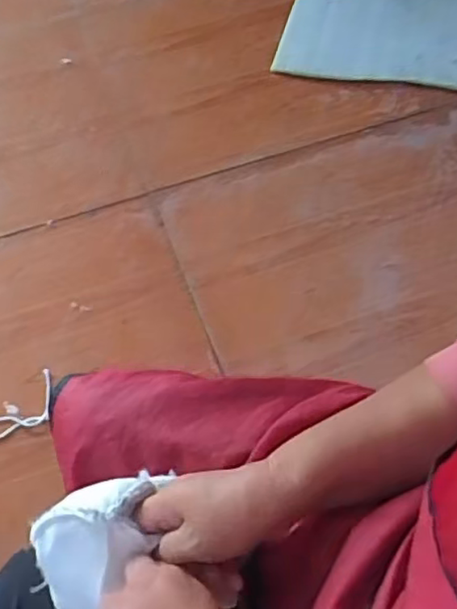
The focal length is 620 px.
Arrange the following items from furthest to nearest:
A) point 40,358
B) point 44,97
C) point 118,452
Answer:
1. point 44,97
2. point 40,358
3. point 118,452

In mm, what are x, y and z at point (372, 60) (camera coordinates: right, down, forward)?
(303, -517, 1303)

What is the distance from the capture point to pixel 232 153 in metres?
1.188

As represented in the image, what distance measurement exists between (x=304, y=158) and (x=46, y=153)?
510mm

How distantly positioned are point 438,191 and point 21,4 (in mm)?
1037

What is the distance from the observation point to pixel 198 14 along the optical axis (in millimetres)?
1387

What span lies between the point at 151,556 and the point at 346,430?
17.0 cm

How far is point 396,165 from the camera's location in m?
1.175

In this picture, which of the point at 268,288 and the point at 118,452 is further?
the point at 268,288

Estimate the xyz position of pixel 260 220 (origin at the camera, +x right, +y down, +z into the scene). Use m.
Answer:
(0.056, -0.153, 1.114)

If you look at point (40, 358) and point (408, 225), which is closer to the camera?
point (40, 358)

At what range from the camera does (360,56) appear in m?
1.307

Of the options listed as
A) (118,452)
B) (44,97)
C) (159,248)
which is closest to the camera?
(118,452)

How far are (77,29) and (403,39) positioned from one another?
0.729m

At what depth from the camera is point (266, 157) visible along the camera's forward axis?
1190 mm

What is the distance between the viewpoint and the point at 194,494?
460mm

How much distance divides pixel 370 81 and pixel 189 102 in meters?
0.378

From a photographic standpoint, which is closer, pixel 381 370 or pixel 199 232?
pixel 381 370

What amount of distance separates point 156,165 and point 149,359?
1.314 feet

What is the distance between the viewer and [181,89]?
1276mm

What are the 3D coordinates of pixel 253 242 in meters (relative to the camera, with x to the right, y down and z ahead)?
(0.043, -0.109, 1.090)

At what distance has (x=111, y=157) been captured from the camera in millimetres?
1179

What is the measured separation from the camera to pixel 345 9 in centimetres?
135.4
